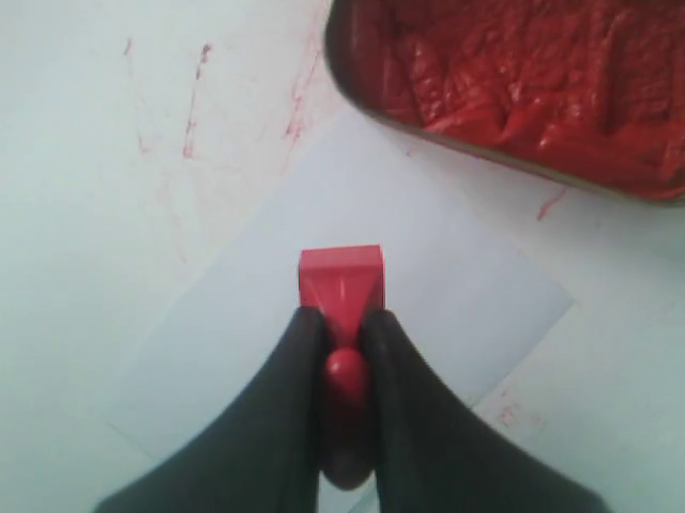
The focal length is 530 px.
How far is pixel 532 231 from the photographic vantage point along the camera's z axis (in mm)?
191

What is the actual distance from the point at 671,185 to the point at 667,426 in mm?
92

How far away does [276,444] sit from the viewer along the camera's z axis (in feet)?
0.241

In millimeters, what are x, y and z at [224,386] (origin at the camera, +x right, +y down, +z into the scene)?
(-45, 59, 203)

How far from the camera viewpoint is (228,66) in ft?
0.620

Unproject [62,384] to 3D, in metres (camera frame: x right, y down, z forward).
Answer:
(-0.108, 0.059, 0.206)

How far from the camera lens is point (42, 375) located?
0.206m

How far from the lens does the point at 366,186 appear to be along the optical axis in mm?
191

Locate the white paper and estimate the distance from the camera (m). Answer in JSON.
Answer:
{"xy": [428, 278], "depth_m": 0.194}

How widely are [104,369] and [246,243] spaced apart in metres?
0.075

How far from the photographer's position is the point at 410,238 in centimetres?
19.3

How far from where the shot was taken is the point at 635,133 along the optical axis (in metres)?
0.175

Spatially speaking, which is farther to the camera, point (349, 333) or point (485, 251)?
point (485, 251)

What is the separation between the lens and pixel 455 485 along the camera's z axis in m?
0.062

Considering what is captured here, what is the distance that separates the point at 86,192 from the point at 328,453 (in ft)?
0.464

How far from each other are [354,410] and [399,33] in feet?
0.406

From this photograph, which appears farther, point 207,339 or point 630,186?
point 207,339

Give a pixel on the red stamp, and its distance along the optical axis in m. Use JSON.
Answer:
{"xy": [340, 280], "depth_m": 0.119}

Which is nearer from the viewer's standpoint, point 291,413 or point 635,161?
point 291,413
